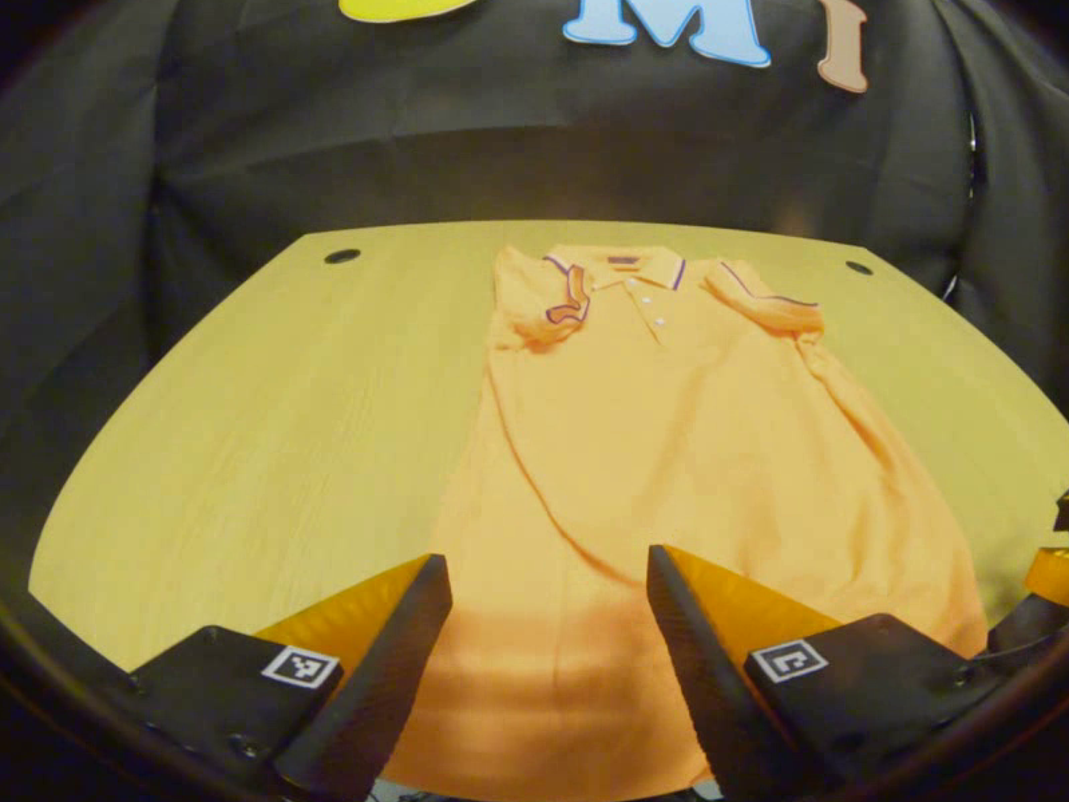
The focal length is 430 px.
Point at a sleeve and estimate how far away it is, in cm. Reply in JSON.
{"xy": [530, 291], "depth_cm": 44.3}
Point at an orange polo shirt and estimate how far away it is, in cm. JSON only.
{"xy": [680, 427], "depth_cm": 29.6}
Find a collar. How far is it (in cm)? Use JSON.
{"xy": [614, 264], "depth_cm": 52.4}
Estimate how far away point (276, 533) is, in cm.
21.4
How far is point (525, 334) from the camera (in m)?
0.38
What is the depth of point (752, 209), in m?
0.73
